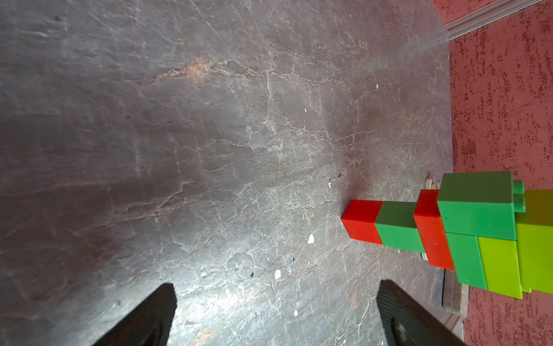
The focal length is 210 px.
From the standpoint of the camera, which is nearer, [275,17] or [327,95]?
[275,17]

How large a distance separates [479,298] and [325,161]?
0.701 meters

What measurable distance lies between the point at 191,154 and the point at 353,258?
21.9 cm

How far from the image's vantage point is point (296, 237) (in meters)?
0.196

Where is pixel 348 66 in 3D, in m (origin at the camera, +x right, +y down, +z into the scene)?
(0.092, -0.126, 0.264)

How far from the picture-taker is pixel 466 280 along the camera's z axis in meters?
0.176

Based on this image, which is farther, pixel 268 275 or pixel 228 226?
pixel 268 275

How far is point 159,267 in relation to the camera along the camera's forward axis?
124mm

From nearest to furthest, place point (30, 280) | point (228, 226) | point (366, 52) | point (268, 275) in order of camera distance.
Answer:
1. point (30, 280)
2. point (228, 226)
3. point (268, 275)
4. point (366, 52)

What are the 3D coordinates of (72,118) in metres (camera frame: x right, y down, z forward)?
(-0.101, -0.025, 0.103)

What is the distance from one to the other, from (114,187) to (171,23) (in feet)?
0.332

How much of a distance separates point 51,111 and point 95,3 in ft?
0.193

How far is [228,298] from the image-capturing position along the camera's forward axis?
15.1 cm

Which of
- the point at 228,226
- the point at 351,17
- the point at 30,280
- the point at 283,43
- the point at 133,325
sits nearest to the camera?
the point at 133,325

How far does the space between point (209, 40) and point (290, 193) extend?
0.131 metres

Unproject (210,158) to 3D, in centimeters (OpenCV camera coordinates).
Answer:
(-4.6, -0.9, 14.6)

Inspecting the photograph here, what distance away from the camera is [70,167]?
4.01 inches

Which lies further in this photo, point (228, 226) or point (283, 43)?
point (283, 43)

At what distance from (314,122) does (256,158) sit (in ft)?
0.273

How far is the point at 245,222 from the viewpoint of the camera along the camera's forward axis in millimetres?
162

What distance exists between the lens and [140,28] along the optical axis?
0.123 m

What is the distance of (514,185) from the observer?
13.8cm

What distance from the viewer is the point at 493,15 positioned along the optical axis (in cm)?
56.4
